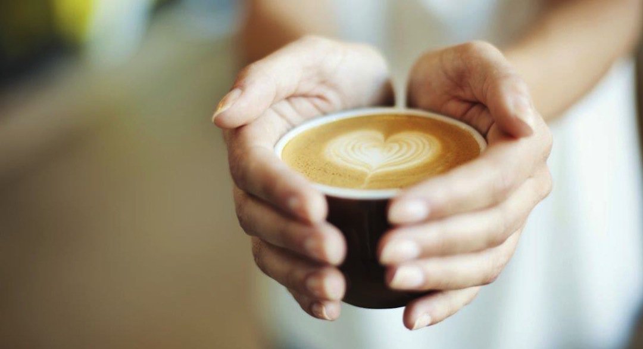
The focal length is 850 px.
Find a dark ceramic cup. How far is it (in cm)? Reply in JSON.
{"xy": [365, 219], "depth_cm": 35.8}
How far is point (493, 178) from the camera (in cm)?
35.4
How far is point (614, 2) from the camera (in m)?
0.556
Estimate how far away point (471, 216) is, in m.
0.356
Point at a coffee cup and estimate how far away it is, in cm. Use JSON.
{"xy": [372, 179], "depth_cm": 38.7}
